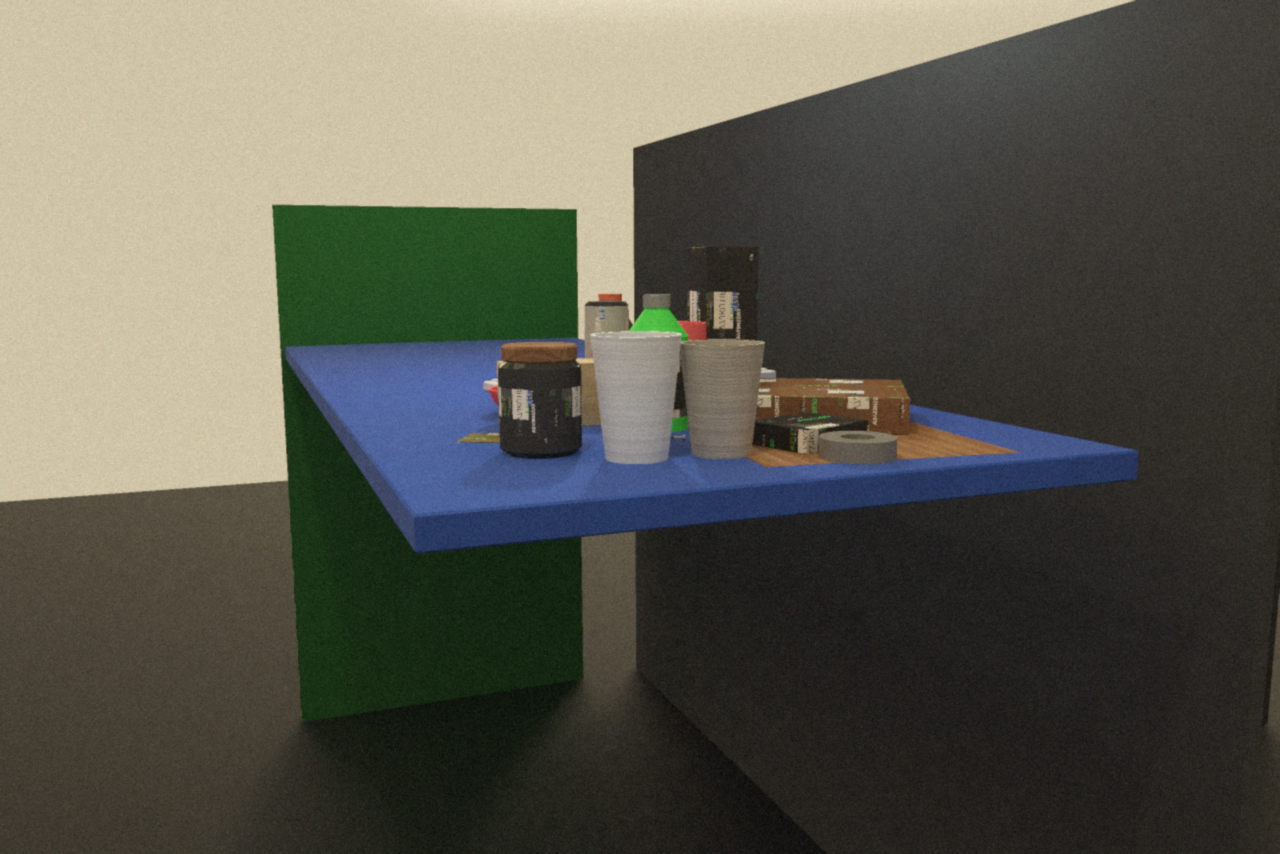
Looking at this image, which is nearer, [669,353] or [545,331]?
[669,353]

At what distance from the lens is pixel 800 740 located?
6.555ft

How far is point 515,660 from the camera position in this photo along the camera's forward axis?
267.5 centimetres

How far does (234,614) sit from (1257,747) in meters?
2.904

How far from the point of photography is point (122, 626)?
3.173m

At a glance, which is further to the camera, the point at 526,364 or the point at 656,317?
the point at 656,317

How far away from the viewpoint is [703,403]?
95.6cm

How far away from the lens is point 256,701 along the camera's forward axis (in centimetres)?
261.9

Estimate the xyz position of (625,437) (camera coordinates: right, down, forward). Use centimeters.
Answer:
(-1.3, 0.9, 93.8)

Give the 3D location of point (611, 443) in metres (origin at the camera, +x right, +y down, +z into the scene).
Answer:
(-0.026, 0.015, 0.948)

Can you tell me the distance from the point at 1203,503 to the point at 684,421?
0.565 meters

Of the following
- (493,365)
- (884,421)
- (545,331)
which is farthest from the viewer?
(545,331)

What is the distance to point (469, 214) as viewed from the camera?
8.123 feet

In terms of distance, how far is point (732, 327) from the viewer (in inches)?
51.56

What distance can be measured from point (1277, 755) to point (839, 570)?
1.242m

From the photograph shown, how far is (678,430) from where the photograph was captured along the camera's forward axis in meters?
1.124

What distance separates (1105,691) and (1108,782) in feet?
0.368
